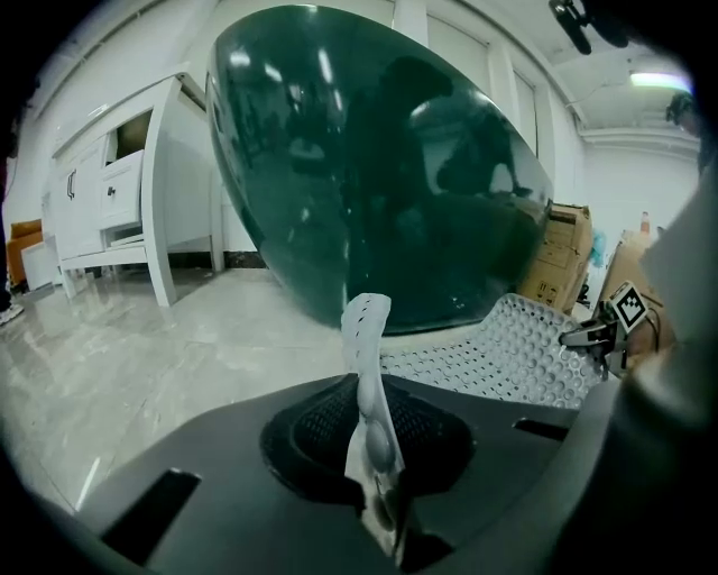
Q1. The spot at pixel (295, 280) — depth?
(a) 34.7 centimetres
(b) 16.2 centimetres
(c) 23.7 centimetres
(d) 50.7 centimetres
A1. (a)

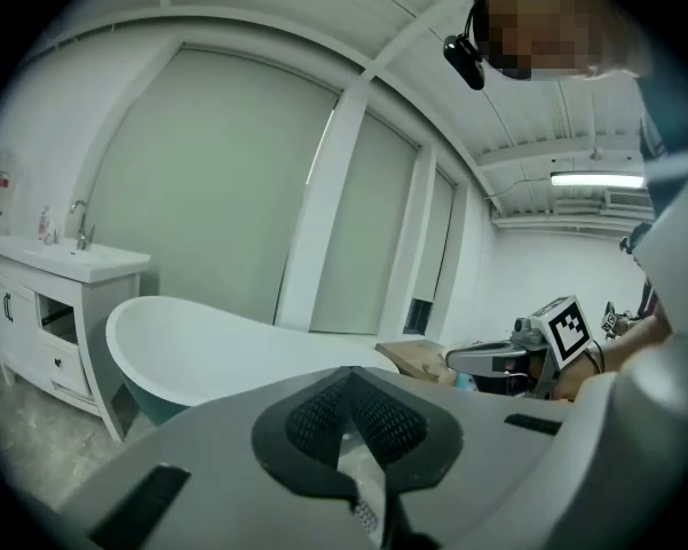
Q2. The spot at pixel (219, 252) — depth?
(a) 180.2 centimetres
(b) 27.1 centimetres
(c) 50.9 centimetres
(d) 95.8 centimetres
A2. (d)

